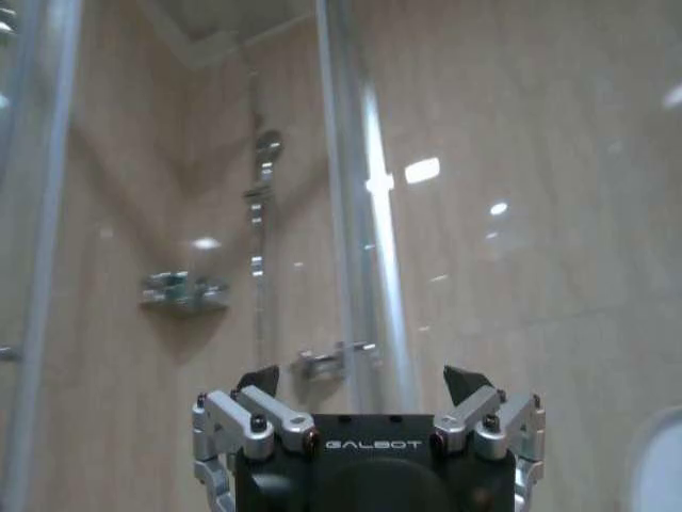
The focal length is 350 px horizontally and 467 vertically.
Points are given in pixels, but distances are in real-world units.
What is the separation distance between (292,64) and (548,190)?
42.66 inches

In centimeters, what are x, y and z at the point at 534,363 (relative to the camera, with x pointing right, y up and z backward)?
(54.4, -21.9, -99.1)

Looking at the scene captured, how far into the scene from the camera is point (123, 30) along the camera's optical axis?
4.377 feet

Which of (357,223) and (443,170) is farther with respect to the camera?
(443,170)

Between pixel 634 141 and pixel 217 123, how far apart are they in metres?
1.54

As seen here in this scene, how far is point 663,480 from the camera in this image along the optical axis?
67.3 centimetres

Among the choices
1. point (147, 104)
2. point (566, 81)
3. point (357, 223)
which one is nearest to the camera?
point (357, 223)

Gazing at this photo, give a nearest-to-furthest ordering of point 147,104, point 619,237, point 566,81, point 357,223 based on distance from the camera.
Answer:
point 357,223
point 619,237
point 566,81
point 147,104

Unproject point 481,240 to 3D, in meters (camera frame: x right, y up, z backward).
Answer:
(0.439, 0.050, -1.116)

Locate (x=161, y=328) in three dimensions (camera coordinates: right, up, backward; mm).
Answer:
(-659, -180, -1243)

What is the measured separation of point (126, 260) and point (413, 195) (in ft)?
3.26

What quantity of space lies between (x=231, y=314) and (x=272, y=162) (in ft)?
1.58

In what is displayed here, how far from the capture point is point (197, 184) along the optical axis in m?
1.49

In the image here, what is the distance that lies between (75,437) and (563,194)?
1.51 meters

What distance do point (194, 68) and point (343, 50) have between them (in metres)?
0.99

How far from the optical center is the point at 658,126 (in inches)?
41.09

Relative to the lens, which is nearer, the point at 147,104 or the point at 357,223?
the point at 357,223

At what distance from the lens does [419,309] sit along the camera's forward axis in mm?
1118

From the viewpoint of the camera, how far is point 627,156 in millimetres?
1051

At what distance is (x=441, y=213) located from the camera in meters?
1.17

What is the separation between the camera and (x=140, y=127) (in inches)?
52.24

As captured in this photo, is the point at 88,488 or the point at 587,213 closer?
the point at 88,488

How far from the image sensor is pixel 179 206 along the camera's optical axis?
1.43 metres
